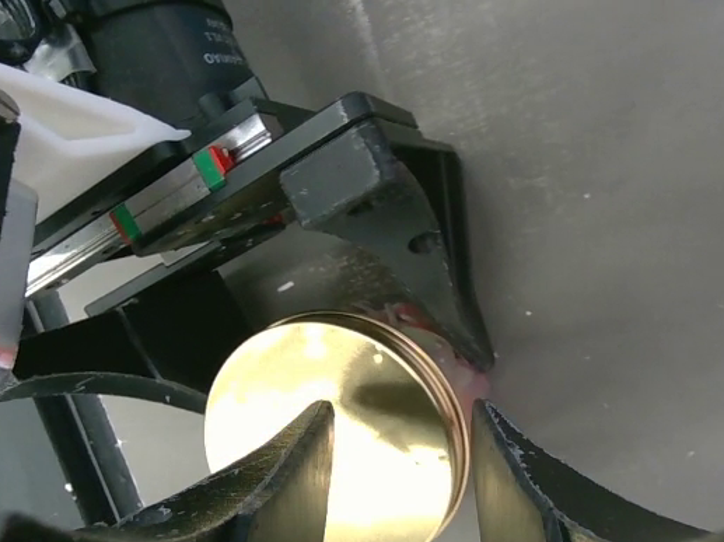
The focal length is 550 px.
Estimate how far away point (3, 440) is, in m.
0.288
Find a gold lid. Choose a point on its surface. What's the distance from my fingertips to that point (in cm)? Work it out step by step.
Where the fingertips would meet: pixel (402, 415), depth ~ 14.9 cm
Gold lid: pixel (402, 454), depth ~ 15.3 cm
Ahead = object depth - fingertip depth = 15.3 - 14.9 = 0.4 cm
Right of the fingertips ~ 0.0 cm
Down from the fingertips ~ 1.1 cm
Straight-line distance = sqrt(ahead**2 + right**2 + down**2) = sqrt(0.4**2 + 0.0**2 + 1.1**2) = 1.2 cm
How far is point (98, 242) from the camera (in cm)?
12.4
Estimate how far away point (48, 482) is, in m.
0.287
